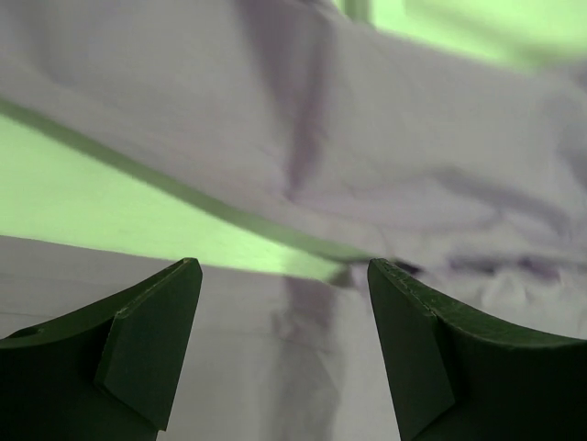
Which is nearer to us in this shot, the cloth at pixel <367, 184> or the spot at pixel <207, 156>?
A. the cloth at pixel <367, 184>
B. the spot at pixel <207, 156>
B
From the camera, how far is the spot at pixel <288, 133>?
A. 8.5 inches
B. 2.1 inches
C. 4.3 inches
A
Along the viewing direction, how far away is the spot at pixel <289, 117>?
A. 4.1 inches
B. 8.5 inches
B
Can you tell how far the spot at pixel <215, 190> is from the camera?
A. 8.0 inches
B. 11.6 inches
A
How far is the spot at pixel <85, 392> from me, looking through this camera?
A. 2.7 inches
B. 5.4 inches
A
